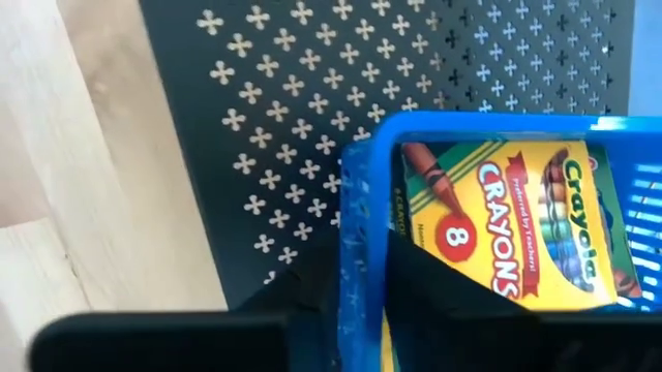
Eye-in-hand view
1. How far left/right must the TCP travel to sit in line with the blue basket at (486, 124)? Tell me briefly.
Measured left/right from the fingertips, the blue basket at (486, 124) sits 0.031 metres right.
